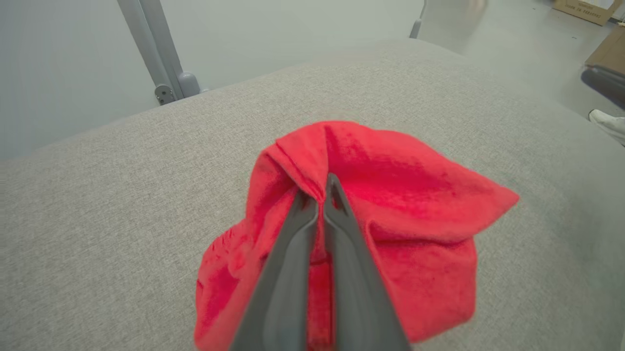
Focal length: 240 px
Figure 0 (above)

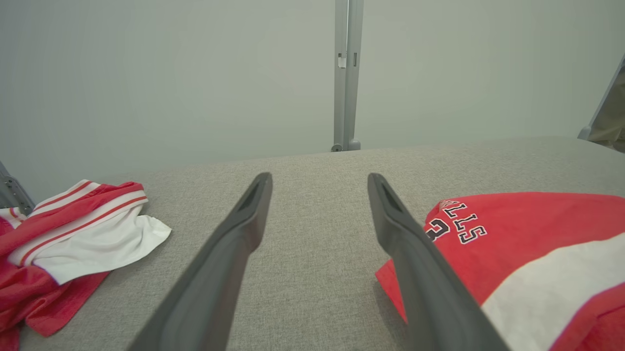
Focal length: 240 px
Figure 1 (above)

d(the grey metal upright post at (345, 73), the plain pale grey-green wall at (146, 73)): 20.2 in
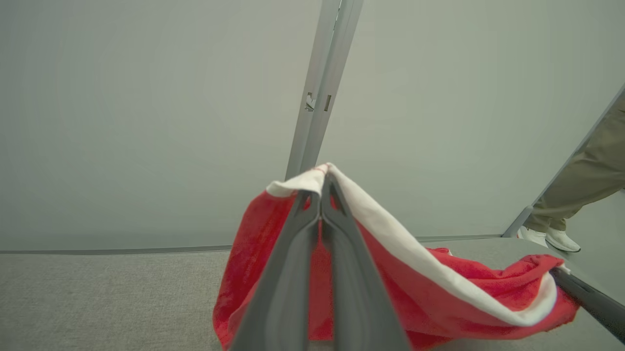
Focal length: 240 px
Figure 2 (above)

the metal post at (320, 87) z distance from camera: 18.3 in
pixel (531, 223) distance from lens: 36.1 in
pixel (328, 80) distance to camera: 18.2 in
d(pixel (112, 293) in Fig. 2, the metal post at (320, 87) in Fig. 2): 16.6 in
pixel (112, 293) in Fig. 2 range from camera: 8.0 in
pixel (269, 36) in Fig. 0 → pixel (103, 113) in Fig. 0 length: 17.0 in
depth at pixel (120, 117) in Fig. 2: 15.7 in
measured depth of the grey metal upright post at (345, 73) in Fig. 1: 26.1 in
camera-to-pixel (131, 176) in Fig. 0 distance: 8.2 in
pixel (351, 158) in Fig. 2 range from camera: 22.7 in
